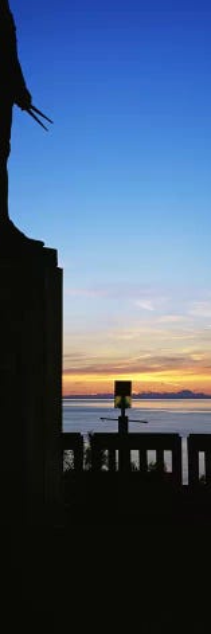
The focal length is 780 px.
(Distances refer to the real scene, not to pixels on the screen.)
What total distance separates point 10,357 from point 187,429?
48.7 metres

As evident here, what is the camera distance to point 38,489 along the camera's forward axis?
18.7 ft

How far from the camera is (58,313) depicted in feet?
20.3

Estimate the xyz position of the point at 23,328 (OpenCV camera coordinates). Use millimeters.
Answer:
(-610, 85, 5792)

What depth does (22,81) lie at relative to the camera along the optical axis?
21.4 ft

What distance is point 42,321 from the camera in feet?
19.6

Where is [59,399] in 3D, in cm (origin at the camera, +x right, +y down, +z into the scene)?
(-36, 65, 613)

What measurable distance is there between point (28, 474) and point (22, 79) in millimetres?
3278

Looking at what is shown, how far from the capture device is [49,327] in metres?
6.04

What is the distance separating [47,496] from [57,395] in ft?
2.52

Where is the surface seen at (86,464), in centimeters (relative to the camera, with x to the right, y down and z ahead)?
(-27, 208, 1111)

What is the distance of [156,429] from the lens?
56198mm

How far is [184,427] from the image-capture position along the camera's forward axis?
2215 inches

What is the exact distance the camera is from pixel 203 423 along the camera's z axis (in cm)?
6699

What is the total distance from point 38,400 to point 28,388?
0.14 meters

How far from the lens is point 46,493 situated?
5.82 m
